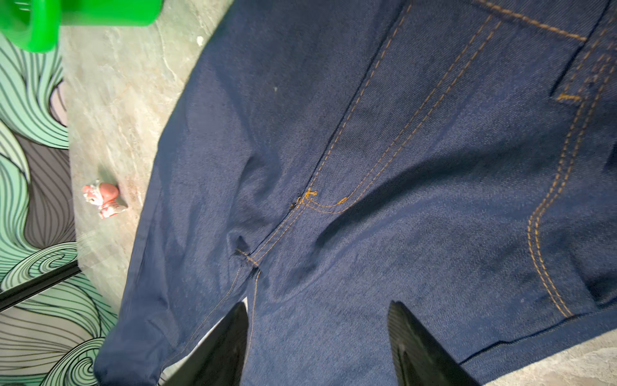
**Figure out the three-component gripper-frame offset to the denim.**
Right 5.3 cm, up 3.7 cm, forward 8.9 cm

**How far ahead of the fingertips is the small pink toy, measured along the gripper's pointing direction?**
~25.2 cm

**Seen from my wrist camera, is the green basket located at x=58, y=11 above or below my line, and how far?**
Up 12.2 cm

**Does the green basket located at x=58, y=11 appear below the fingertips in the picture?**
No

